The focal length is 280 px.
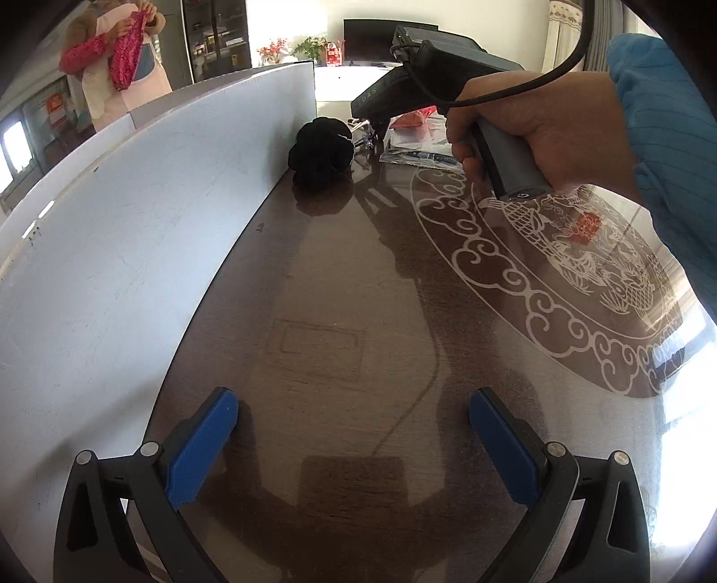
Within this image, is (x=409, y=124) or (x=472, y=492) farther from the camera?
(x=409, y=124)

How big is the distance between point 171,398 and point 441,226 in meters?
0.198

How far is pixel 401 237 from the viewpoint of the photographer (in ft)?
0.572

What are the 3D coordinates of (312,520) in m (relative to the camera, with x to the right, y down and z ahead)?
(-0.015, 0.083, 0.085)

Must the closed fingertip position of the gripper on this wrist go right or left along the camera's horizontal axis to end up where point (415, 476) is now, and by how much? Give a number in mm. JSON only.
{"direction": "right", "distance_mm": 26}

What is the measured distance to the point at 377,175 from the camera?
22.4 cm

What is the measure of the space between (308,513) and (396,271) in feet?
0.432

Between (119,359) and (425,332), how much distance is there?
143 millimetres

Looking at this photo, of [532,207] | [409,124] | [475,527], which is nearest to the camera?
[475,527]

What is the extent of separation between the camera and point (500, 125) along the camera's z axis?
0.107 meters

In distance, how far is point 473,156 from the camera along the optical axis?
0.140 metres

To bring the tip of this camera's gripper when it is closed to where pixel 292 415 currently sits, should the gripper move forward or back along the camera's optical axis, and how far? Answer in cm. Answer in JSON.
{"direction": "back", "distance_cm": 2.0}

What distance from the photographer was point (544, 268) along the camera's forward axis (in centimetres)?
16.1

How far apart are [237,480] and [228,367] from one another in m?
0.054

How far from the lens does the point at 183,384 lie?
11.7cm

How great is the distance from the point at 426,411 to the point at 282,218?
157 millimetres

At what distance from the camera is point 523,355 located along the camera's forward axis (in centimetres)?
12.4

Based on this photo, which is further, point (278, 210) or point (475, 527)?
point (278, 210)

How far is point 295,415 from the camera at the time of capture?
0.364 feet

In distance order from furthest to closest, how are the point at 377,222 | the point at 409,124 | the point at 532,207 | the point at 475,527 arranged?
the point at 409,124, the point at 532,207, the point at 377,222, the point at 475,527

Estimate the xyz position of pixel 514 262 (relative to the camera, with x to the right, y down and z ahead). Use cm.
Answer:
(11.2, -3.3, 16.3)

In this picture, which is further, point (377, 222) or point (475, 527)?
point (377, 222)

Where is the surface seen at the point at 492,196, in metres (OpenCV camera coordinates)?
(0.128, -0.103, 0.211)

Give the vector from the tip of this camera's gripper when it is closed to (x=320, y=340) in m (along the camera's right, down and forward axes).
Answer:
(-0.015, -0.020, 0.002)

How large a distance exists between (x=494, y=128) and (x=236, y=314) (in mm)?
179

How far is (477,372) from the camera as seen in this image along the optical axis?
0.395 feet

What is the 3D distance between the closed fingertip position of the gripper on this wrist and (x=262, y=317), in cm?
5.6
